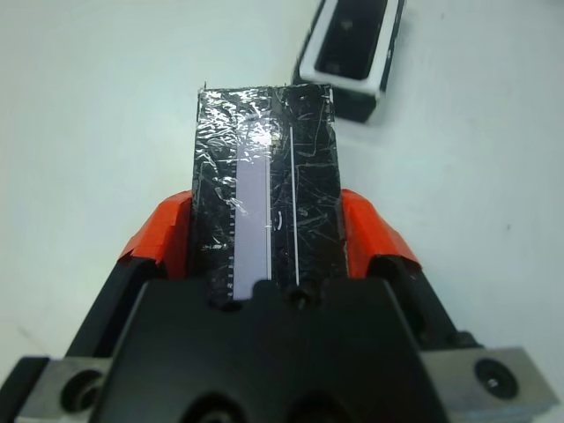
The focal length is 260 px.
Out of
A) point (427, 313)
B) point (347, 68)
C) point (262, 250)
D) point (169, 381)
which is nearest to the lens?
point (169, 381)

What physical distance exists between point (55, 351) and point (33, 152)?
11.6 cm

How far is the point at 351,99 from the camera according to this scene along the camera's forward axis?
0.140 m

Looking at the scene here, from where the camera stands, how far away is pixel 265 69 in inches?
6.77

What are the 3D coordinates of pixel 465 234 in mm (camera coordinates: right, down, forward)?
(98, 6, 129)

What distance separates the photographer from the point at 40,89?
0.570 ft

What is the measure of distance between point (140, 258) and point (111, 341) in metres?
0.024

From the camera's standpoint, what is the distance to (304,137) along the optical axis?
0.367ft

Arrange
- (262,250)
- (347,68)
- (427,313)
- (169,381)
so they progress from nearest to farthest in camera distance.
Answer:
(169,381) < (427,313) < (262,250) < (347,68)

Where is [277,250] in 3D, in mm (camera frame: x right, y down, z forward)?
(4, 11, 99)

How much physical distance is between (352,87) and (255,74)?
67 millimetres

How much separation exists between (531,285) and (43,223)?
0.803 ft

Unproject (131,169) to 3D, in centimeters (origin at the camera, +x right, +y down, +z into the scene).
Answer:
(-7.5, -2.9, 15.0)

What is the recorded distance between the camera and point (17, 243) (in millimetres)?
137

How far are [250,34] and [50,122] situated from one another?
0.467ft

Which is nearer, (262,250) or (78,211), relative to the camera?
(262,250)

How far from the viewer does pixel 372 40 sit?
0.480 ft

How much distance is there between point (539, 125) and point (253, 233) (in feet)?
0.597

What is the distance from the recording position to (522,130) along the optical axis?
0.486ft

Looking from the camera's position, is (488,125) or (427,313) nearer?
(427,313)

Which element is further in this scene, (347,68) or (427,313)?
(347,68)

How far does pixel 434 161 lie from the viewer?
14.4 cm

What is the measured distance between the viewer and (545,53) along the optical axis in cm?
16.9
